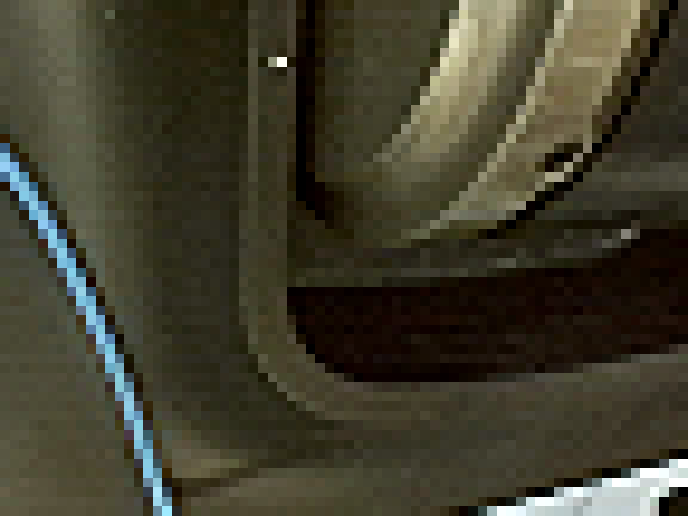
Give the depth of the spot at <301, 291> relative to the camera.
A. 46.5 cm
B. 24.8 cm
B.
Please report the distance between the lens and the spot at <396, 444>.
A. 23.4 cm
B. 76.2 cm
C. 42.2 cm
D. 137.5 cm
A.
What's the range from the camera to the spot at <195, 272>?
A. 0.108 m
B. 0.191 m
B.
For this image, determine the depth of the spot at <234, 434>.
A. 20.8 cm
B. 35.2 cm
A.
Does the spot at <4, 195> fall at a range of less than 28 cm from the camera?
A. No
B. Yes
B.
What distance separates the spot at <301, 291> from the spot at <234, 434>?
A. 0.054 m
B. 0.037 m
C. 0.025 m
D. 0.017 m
A.
